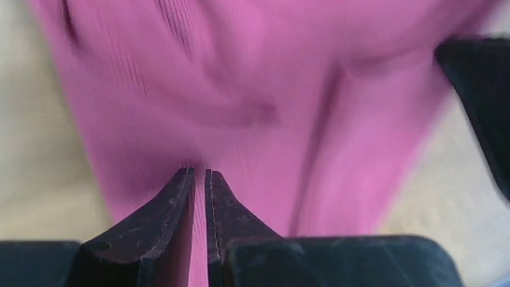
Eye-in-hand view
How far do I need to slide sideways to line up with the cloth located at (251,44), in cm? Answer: Right: 2.1 centimeters
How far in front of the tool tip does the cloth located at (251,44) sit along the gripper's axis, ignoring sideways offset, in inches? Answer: Around 1.5 inches
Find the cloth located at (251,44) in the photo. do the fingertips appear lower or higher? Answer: Lower
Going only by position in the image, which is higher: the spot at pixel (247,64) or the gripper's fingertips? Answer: The spot at pixel (247,64)
